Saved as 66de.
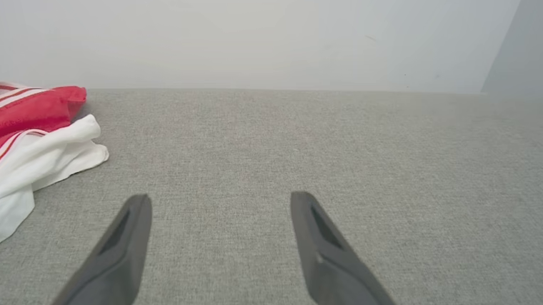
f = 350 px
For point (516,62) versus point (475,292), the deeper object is point (516,62).
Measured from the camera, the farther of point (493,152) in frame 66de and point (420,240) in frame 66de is point (493,152) in frame 66de.
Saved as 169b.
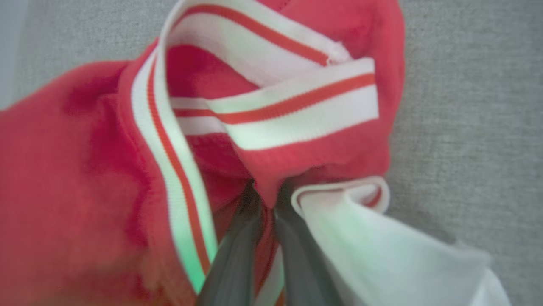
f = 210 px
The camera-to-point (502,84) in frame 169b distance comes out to 6.4 cm.
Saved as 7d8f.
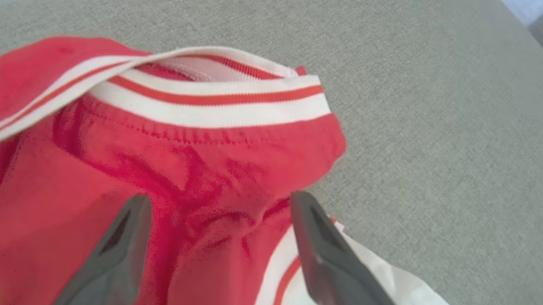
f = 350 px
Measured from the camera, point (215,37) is 20.8 cm away.
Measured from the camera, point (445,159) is 25.8 cm away.
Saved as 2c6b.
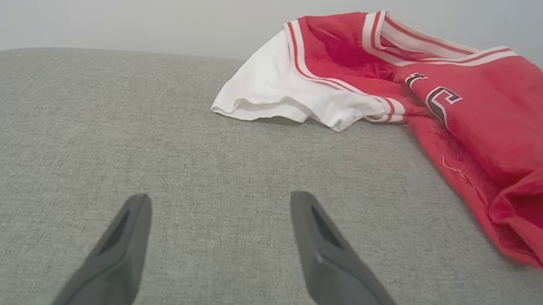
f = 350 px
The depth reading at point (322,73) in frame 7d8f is 23.2 cm.
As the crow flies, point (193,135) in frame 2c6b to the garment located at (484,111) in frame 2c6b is 22.2 cm.
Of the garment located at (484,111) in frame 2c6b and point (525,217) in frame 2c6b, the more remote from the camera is the garment located at (484,111) in frame 2c6b.
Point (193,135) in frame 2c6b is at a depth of 26.8 cm.
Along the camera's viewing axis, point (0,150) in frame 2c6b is 23.4 cm out.
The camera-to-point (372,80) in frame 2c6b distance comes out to 34.1 cm.
